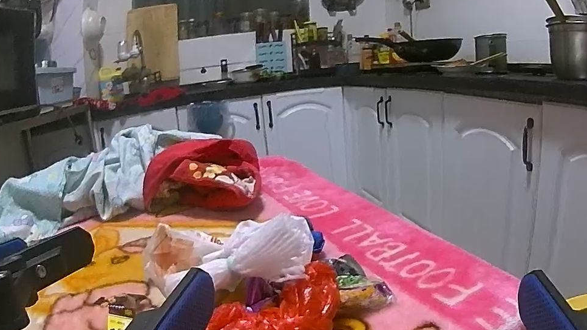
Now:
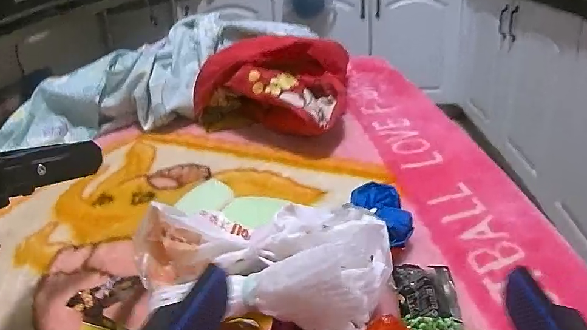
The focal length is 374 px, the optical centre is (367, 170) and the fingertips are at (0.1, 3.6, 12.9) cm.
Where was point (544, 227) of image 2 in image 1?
[419, 231]
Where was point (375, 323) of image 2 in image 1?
[310, 264]
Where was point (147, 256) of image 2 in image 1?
[154, 264]
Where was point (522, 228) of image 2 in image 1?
[402, 235]
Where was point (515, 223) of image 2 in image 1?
[397, 233]
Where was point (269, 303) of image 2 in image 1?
[244, 264]
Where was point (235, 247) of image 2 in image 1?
[215, 249]
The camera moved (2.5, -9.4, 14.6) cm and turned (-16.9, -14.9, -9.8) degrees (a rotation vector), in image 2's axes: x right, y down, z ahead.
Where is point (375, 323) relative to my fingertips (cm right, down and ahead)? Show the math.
Match in image 1: (310, 264)
Lens distortion: small
With the camera's turn undone = (310, 264) rotated by (16.9, 14.9, 9.8) degrees = (403, 149)
Disparity in y = 149 − 323 = -174 px
Pixels from centre = 149 − 170 = -21 px
Depth = (focal length × move down − pixels from centre × move ahead) ÷ disparity = (374 × (-9.4) − (-21) × 14.6) ÷ (-174) = (-3515.6 − (-306.6)) ÷ (-174) = -3209 ÷ (-174) = 18.4 cm
Right of the camera ≈ 0.4 cm
Down from the camera ≈ 8.0 cm
From the fingertips = (right, down, depth) − fingertips = (0.4, 8.0, 18.4) − (0.1, 3.6, 12.9) = (0.3, 4.4, 5.5) cm
Between the fingers? no
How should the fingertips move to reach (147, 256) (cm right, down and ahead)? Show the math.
Match in image 1: (154, 264)
Lens distortion: large, but it has little effect on this depth
With the camera's turn undone = (154, 264) rotated by (16.9, 14.9, 9.8) degrees = (269, 123)
Disparity in y = 123 − 256 = -133 px
Pixels from centre = 123 − 170 = -47 px
Depth = (focal length × move down − pixels from centre × move ahead) ÷ disparity = (374 × (-9.4) − (-47) × 14.6) ÷ (-133) = (-3515.6 − (-686.2)) ÷ (-133) = -2829.4 ÷ (-133) = 21.3 cm
Right of the camera ≈ -14.7 cm
Down from the camera ≈ 5.8 cm
From the fingertips = (right, down, depth) − fingertips = (-14.7, 5.8, 21.3) − (0.1, 3.6, 12.9) = (-14.8, 2.2, 8.4) cm
Between the fingers? no
